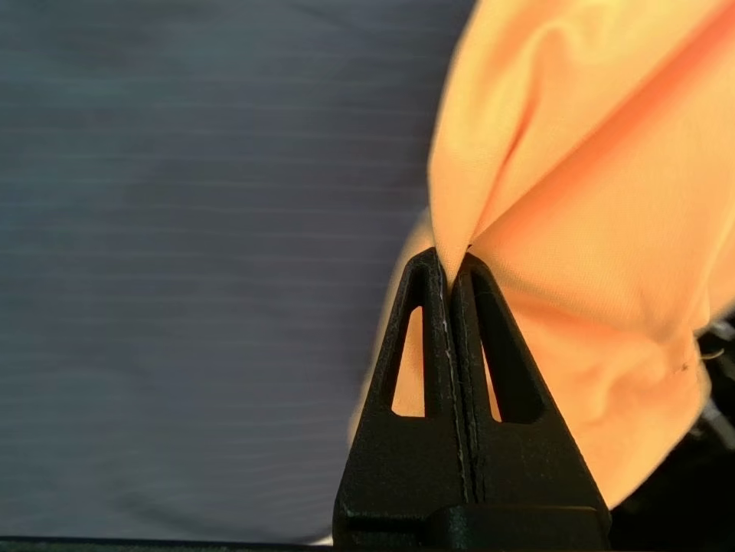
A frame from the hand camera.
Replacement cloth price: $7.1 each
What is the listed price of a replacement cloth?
$7.1 each
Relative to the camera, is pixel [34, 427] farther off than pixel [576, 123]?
yes
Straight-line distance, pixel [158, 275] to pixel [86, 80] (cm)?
5.5 cm
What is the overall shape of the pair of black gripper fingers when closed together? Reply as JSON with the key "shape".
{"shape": "tapered, roughly triangular"}
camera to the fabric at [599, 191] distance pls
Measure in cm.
13.6 cm
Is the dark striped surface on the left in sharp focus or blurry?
Somewhat blurry
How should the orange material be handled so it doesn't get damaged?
Grip it gently and avoid yanking
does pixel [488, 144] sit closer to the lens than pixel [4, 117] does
yes
